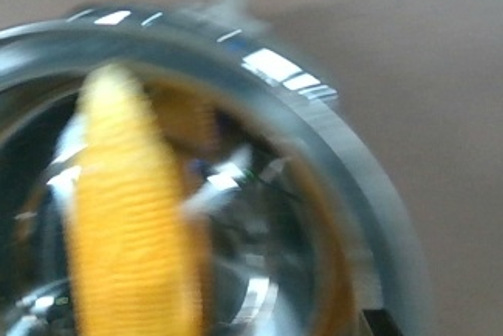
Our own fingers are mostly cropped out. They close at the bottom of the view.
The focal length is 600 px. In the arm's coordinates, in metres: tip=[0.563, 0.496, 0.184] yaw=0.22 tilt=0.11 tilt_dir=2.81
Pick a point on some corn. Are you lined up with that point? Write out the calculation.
Corn: at (132, 271)
Spot straight below the gripper: (205, 266)
Gap right in the image ≈ -0.023 m
Gap up in the image ≈ 0.003 m
Image right, in the arm's axes = (cos(yaw), sin(yaw)) = (cos(0.22), sin(0.22)) = (0.976, 0.218)
Image up, in the arm's axes = (-sin(yaw), cos(yaw)) = (-0.218, 0.976)
Move = gap right × image right + gap up × image up = -0.023 × (0.976, 0.218) + 0.003 × (-0.218, 0.976) = (-0.023, -0.002) m
Target = tip + move = (0.563, 0.496) + (-0.023, -0.002) = (0.540, 0.494) m
Distance to move = √((-0.023)² + (-0.002)²) = 0.023 m
Lined up (within 0.02 m)? 0.023 ≥ 0.02, so no
